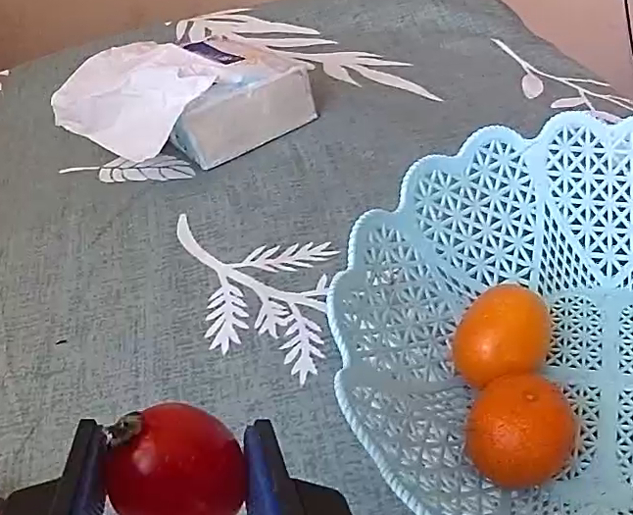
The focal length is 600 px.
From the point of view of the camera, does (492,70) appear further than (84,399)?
Yes

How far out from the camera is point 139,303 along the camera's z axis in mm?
294

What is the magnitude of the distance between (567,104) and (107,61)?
1.045 ft

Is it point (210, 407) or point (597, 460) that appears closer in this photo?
point (597, 460)

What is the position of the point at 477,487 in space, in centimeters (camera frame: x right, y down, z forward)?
(5.6, 7.2, 18.2)

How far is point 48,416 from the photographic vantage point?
0.24 m

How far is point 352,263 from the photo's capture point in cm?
22.6

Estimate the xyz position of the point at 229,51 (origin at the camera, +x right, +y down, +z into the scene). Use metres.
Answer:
(-0.056, -0.144, 0.403)

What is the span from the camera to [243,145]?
0.38 m

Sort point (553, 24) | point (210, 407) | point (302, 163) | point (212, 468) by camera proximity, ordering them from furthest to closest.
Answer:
1. point (553, 24)
2. point (302, 163)
3. point (210, 407)
4. point (212, 468)

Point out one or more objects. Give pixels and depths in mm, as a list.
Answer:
- tissue pack (207, 103): 356 mm
- light-blue lattice basket (618, 157): 258 mm
- red tomato (174, 476): 106 mm

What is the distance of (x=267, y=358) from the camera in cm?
25.7

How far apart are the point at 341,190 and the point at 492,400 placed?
179 mm

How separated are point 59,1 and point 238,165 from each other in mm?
956

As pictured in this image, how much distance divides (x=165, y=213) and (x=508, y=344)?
0.709 feet

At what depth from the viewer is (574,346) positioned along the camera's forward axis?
0.768 ft

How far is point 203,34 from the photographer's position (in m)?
0.52

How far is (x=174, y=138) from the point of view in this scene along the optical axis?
14.93 inches
